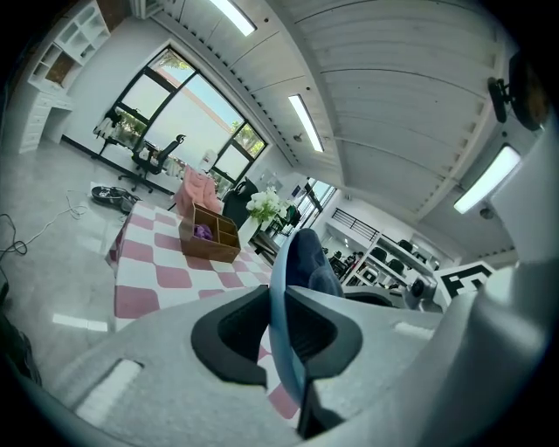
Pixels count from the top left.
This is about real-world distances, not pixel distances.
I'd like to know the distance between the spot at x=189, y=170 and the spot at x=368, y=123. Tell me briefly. I'd say 2.77m.
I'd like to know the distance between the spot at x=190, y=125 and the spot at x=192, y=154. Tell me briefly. I'd say 0.66m.
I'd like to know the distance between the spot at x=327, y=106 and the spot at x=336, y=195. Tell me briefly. I'd say 3.78m.
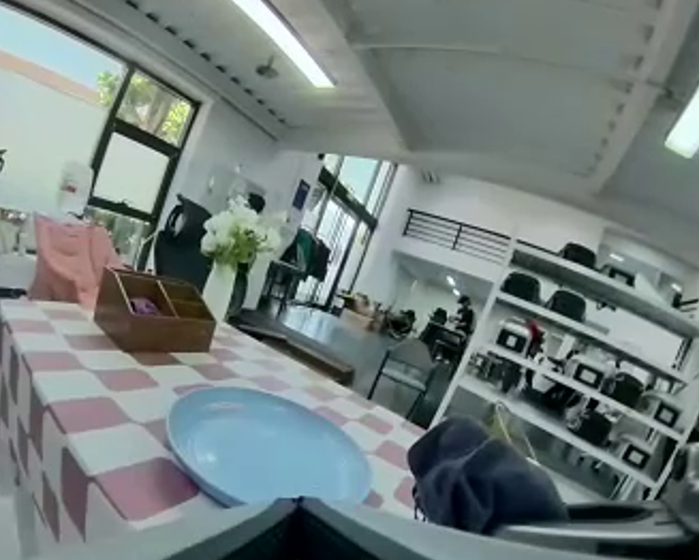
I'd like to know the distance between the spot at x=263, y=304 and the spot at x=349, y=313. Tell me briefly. I'd say 1.56m.
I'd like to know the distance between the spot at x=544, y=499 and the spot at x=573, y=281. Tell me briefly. I'd say 3.15m.
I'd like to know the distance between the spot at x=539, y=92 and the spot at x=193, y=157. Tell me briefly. I'd say 3.34m.
